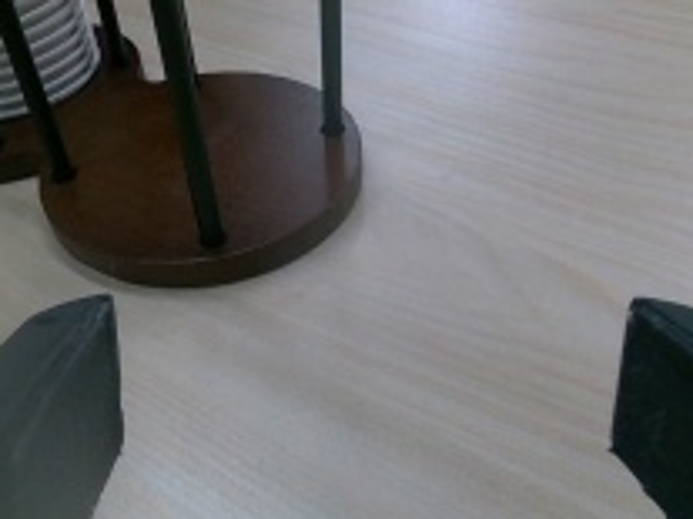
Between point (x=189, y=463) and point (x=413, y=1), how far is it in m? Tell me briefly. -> Somewhere around 0.251m.
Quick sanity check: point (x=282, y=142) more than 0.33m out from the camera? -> No.
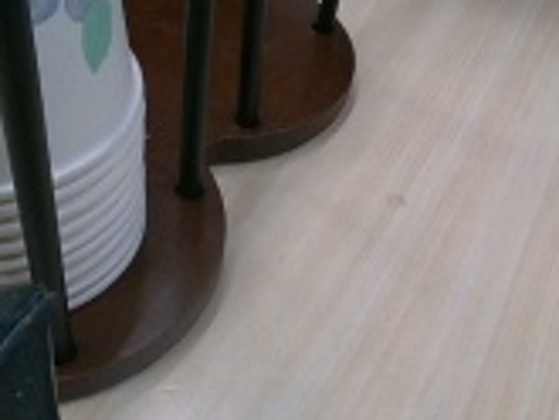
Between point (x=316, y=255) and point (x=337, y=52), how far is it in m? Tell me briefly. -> Somewhere around 0.091m.
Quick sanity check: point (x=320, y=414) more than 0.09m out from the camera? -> Yes.
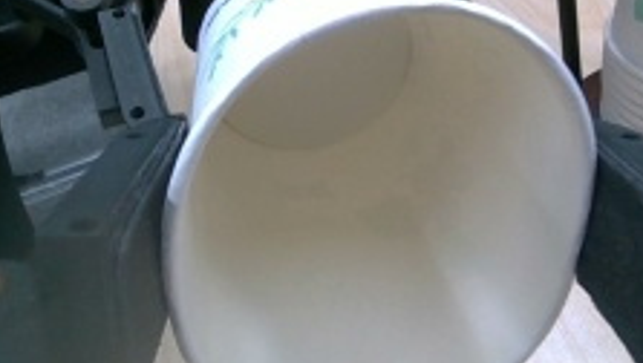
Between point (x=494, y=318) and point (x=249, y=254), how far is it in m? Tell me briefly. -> Somewhere around 0.042m.
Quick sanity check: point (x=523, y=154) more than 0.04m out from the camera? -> Yes.
